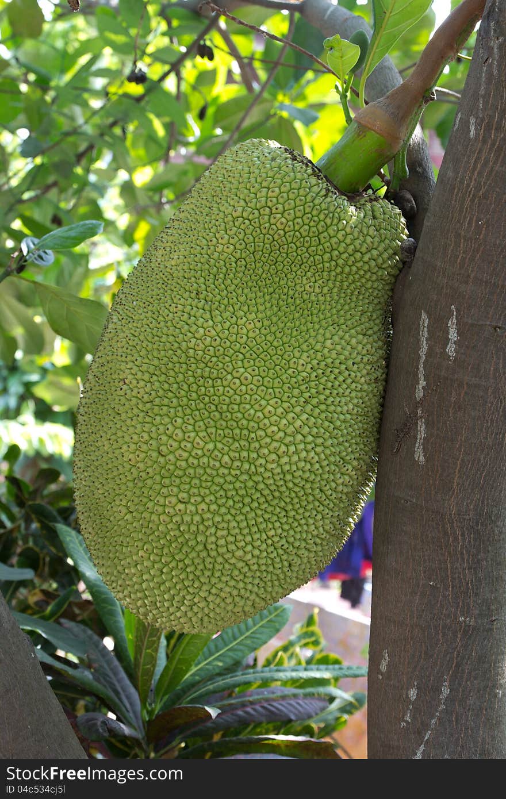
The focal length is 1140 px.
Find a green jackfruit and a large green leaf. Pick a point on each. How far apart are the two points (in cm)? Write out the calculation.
Green jackfruit: pixel (238, 392), depth ~ 99.9 cm
Large green leaf: pixel (264, 748), depth ~ 126.1 cm
Difference in the image plane ~ 39.4 cm
Depth difference = 126.1 - 99.9 = 26.2 cm
Total distance = sqrt(difference in the image plane**2 + depth difference**2) = sqrt(39.4**2 + 26.2**2) = 47.3 cm
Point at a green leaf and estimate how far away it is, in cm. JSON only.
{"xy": [271, 678], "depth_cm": 131.2}
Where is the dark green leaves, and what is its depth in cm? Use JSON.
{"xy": [96, 591], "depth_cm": 133.6}
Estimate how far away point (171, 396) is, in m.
1.004
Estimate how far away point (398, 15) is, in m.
1.029
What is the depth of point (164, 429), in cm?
99.6
